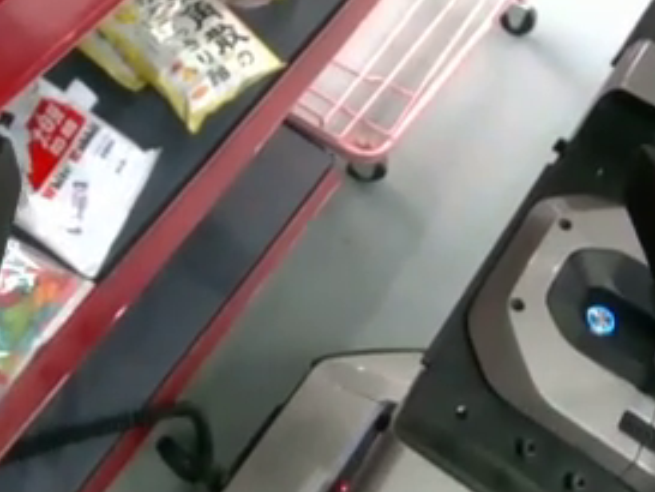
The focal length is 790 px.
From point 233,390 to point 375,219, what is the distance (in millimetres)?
411

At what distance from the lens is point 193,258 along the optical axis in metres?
1.139

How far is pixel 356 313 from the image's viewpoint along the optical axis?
136.8 centimetres

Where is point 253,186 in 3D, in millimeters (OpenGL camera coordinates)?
(-119, 93, -1213)

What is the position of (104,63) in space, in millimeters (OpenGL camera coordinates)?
(-222, 180, -752)

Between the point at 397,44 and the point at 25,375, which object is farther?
the point at 397,44

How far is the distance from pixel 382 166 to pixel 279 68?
65.9 cm

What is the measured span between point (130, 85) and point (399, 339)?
0.760 m

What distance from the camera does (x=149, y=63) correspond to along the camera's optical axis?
74.7 cm

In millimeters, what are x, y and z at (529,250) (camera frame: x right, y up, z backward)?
(105, -2, -425)

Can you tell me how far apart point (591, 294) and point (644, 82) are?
0.144 meters

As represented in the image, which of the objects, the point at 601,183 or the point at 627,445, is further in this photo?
the point at 601,183

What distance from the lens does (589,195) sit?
462 mm

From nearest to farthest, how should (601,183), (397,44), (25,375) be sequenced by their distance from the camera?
(601,183)
(25,375)
(397,44)

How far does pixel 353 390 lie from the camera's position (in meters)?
1.047

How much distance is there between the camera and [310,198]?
1253 millimetres

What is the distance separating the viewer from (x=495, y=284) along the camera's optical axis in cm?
41.5

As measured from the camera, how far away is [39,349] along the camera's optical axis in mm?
634

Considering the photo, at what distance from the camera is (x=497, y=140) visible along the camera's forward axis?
1.590 m

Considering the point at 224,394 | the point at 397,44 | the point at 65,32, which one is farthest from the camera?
the point at 397,44

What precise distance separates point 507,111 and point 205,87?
1000 millimetres

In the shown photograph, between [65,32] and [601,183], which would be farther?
[601,183]

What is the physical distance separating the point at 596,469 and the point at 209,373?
932 millimetres
